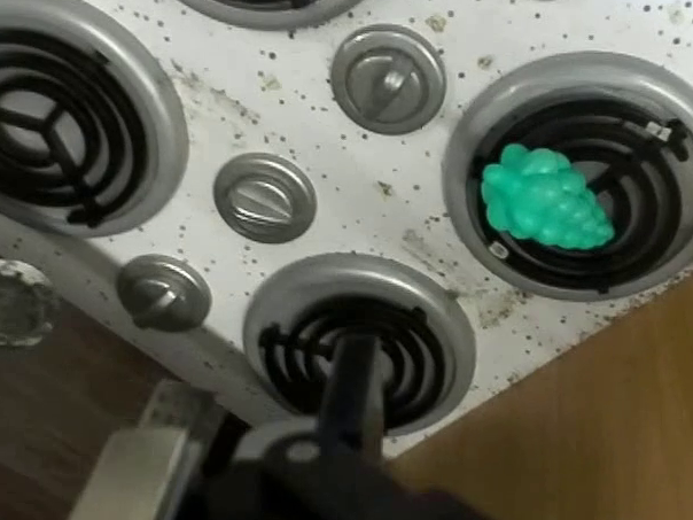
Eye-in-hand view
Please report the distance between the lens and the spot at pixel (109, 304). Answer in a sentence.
That's 0.507 m.

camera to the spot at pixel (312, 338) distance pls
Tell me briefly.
0.470 m.

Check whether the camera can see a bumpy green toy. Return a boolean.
true

